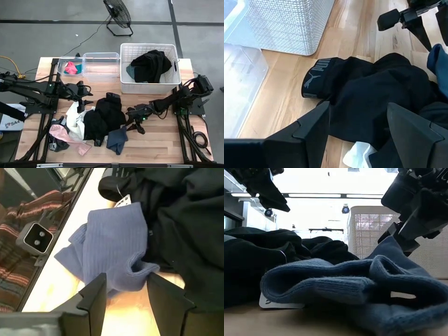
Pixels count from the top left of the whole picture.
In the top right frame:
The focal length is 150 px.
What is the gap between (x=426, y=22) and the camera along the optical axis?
441 mm

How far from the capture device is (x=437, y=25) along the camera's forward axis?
435mm

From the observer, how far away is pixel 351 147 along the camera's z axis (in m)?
0.262

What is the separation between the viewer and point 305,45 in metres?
0.335

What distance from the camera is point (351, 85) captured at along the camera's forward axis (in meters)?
0.252

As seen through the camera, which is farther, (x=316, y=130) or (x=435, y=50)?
(x=435, y=50)

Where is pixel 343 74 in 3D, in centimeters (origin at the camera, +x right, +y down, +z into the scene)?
(1.5, -1.9, 29.7)

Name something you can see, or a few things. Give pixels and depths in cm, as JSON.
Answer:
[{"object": "black cloth", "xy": [382, 93], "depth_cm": 22.8}]

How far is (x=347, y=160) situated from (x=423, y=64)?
288 millimetres

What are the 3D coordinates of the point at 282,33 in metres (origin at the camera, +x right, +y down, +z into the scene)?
(-0.108, -0.101, 0.312)

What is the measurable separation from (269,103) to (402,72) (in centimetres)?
25.6

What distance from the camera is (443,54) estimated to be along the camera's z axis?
11.21 inches

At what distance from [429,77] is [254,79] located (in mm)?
380

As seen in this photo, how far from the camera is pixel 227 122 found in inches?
10.34

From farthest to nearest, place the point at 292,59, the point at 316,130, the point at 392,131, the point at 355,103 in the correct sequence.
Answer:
1. the point at 292,59
2. the point at 355,103
3. the point at 392,131
4. the point at 316,130

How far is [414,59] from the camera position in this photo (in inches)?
14.37

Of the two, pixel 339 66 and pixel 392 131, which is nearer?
pixel 392 131

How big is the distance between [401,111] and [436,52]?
0.276 meters
